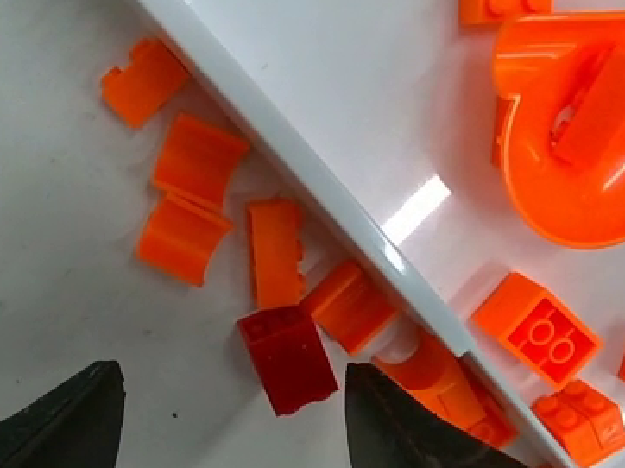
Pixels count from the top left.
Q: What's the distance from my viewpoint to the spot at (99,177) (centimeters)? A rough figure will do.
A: about 14 cm
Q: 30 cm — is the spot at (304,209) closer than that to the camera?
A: yep
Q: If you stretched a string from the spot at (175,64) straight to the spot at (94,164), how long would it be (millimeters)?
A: about 27 mm
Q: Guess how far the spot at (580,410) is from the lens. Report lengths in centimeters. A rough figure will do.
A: about 17 cm
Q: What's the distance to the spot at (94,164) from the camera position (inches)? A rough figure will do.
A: about 6 in
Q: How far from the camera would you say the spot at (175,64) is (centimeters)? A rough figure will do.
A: about 14 cm
